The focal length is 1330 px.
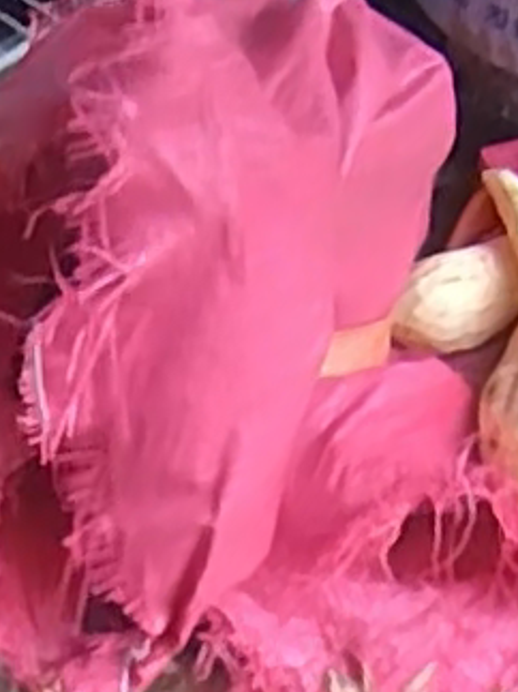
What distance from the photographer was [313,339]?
646 mm

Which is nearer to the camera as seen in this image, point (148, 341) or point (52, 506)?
point (148, 341)

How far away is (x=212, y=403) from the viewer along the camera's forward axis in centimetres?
61.8

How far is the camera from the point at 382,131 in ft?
2.60

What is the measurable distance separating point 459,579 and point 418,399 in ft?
0.37

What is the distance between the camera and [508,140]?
1.00 metres

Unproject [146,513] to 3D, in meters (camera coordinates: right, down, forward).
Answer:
(-0.053, 0.079, 0.653)

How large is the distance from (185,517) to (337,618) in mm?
179

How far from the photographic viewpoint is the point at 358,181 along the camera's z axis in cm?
77.9

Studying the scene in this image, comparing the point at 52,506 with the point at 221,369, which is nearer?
the point at 221,369

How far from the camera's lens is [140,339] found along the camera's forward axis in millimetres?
596

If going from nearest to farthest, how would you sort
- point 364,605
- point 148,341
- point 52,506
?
point 148,341, point 52,506, point 364,605

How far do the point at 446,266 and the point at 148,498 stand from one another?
1.145ft

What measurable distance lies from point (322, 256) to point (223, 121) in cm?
9.9

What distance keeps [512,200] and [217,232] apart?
431mm

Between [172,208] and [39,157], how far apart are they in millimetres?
98

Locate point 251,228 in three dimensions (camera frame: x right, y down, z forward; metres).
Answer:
(-0.003, -0.052, 0.589)

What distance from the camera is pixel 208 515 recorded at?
0.65m

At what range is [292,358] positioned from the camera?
639 millimetres

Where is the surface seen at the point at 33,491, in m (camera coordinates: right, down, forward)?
(-0.117, 0.075, 0.712)

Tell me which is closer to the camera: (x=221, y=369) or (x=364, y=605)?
(x=221, y=369)

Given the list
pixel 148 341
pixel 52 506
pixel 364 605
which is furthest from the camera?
pixel 364 605

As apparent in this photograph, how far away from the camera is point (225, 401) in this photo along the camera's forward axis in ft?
2.04
